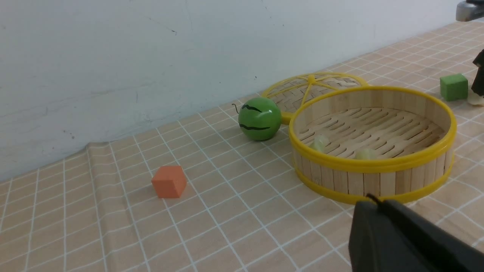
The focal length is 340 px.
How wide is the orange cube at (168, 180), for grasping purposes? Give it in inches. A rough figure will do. roughly 2 inches
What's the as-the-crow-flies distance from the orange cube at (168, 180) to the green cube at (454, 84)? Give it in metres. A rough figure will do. roughly 0.51 metres
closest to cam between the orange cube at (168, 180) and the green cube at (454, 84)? the orange cube
